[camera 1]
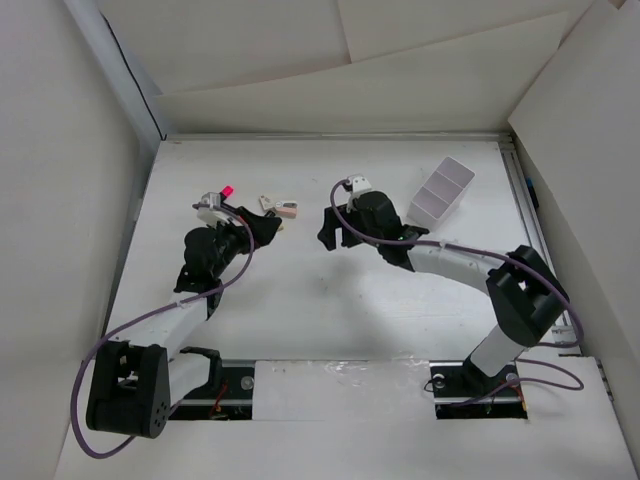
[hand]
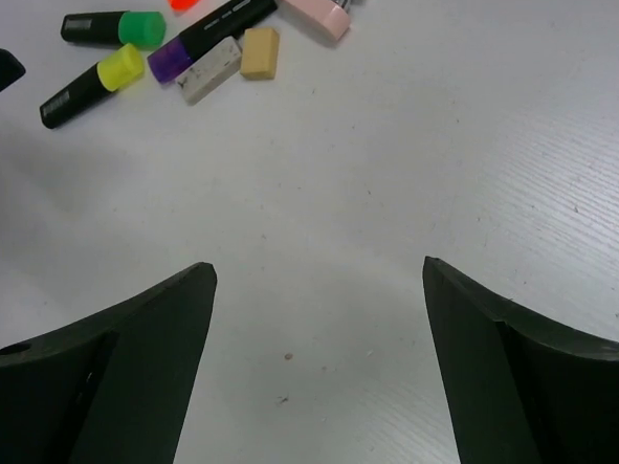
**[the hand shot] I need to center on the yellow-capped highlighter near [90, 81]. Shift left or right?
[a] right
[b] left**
b

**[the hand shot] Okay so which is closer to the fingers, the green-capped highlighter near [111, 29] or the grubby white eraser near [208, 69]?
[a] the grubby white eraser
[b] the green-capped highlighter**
a

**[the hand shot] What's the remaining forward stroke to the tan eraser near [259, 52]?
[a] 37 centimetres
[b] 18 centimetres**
b

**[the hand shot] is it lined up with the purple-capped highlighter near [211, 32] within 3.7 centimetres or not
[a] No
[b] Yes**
a

